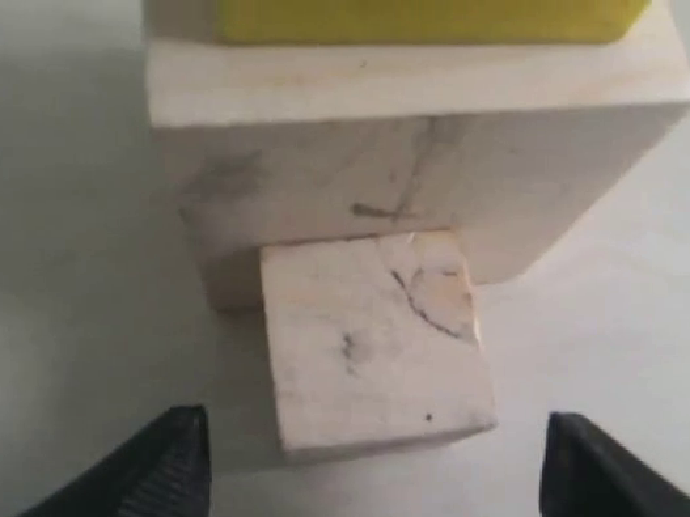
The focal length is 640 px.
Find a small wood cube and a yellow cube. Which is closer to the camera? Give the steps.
Small wood cube: pixel (381, 369), depth: about 11.6 cm
Yellow cube: pixel (244, 20), depth: about 8.4 cm
Comparison: 8.4 < 11.6
Answer: yellow cube
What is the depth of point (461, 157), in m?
0.10
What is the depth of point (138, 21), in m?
0.18
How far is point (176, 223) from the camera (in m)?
0.16
